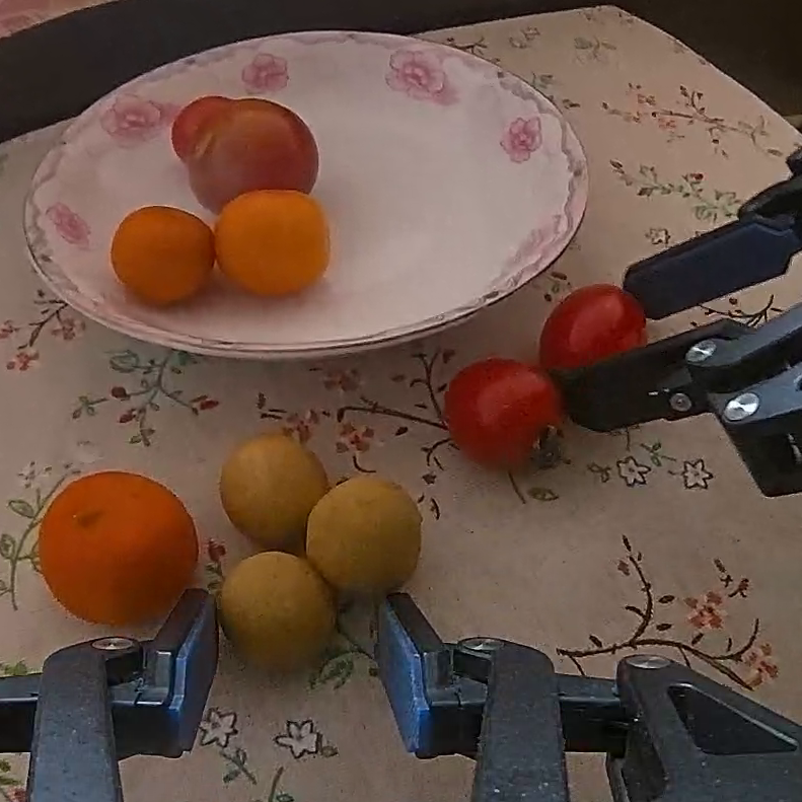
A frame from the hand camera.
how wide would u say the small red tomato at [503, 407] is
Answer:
3.0 cm
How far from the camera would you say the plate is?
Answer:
25.2 cm
